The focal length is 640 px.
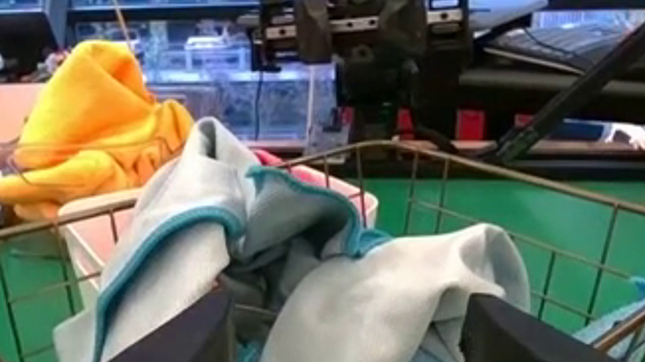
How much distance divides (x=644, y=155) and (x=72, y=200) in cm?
64.7

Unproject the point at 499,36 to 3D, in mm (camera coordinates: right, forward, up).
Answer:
(310, 1171, 253)

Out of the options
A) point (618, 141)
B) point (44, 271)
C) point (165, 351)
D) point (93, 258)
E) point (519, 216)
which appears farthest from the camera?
point (618, 141)

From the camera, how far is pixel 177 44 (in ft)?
10.307

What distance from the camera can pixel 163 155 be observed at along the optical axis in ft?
1.903

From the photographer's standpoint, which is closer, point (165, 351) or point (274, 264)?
point (165, 351)

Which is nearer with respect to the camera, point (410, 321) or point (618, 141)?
point (410, 321)

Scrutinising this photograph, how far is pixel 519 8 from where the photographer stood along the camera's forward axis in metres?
1.361

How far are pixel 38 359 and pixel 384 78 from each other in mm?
460

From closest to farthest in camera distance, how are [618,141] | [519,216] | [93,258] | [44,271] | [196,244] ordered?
[196,244] < [93,258] < [44,271] < [519,216] < [618,141]

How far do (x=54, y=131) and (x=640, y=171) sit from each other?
2.062 ft

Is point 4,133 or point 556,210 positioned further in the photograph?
point 4,133

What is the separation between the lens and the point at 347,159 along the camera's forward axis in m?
0.750

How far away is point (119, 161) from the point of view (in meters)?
0.541

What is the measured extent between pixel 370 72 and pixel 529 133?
0.199 meters

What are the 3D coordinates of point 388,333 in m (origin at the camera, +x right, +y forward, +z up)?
(0.024, 0.233, -0.056)

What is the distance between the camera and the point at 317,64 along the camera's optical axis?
0.579 m

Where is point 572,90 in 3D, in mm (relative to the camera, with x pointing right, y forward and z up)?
(277, 739, 100)

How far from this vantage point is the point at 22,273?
52.3cm

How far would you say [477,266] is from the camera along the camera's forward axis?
0.834 ft

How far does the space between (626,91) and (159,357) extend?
0.975 m

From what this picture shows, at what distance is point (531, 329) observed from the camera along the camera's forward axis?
9.1 centimetres

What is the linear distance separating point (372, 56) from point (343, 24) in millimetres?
39
